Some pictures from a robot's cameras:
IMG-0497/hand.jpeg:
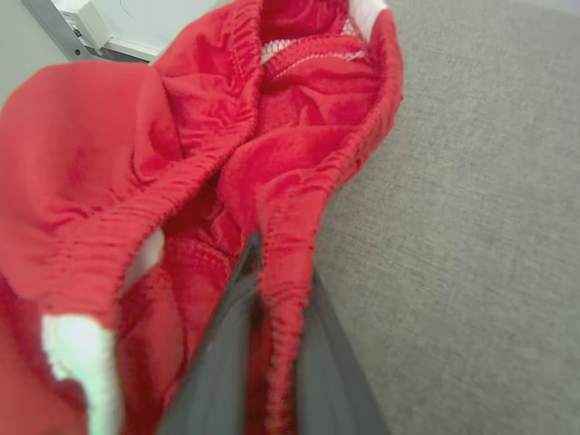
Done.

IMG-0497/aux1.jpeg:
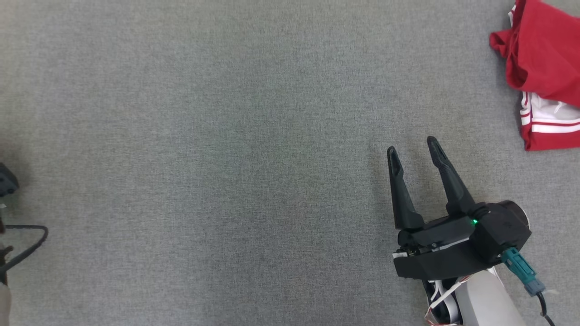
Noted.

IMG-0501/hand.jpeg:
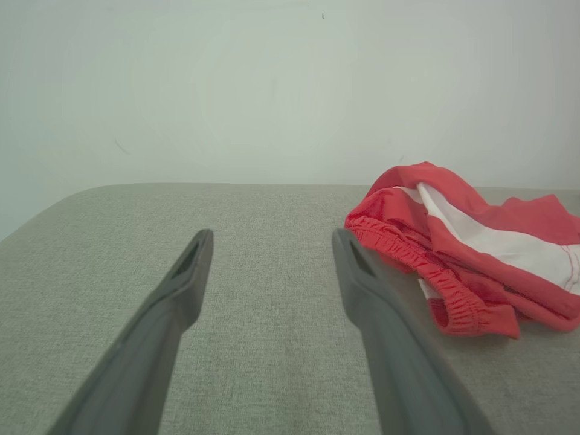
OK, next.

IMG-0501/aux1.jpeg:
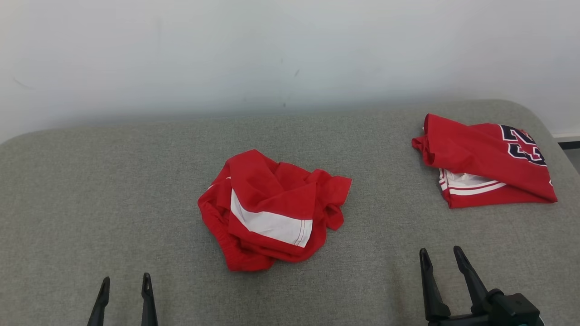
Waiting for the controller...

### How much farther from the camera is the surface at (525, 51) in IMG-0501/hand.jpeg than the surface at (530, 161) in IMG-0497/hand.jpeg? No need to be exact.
444 mm

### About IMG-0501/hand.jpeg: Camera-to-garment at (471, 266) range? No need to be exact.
Approx. 212 mm

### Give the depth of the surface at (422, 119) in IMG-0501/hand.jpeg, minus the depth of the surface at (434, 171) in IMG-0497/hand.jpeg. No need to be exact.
491 mm

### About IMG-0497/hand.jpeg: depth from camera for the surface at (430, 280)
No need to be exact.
Approx. 91 mm

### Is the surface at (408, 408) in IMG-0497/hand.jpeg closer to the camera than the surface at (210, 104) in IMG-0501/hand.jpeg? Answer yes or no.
Yes

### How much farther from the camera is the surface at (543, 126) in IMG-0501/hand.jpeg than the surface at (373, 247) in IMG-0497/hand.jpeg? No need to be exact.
518 mm

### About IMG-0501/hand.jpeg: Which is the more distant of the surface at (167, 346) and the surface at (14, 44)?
The surface at (14, 44)

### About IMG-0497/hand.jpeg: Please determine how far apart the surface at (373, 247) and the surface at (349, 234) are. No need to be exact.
Approx. 9 mm

